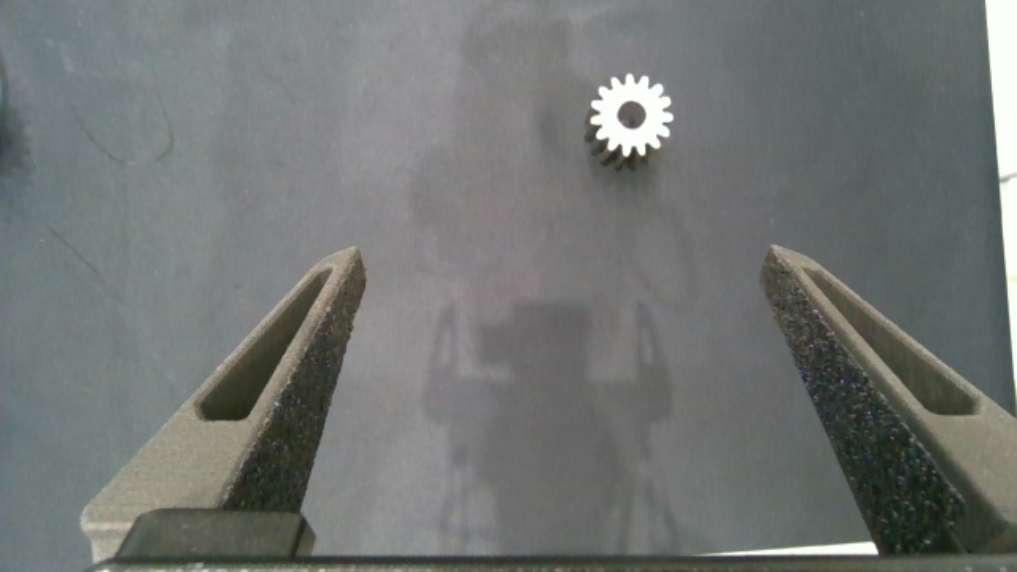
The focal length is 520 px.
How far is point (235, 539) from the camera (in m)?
0.06
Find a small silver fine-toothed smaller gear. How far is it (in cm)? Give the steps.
Pixel: (630, 118)
Opposite edges: (615, 165), (644, 77)
Size in the image = √((644 - 615)² + (165 - 77)²) = 93 px
True size ≈ 4.5 cm
Depth = focal length × true size / size in the image = 520 × 4.5 / 93 = 25.2 cm
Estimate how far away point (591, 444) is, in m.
0.28
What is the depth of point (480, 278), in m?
0.28
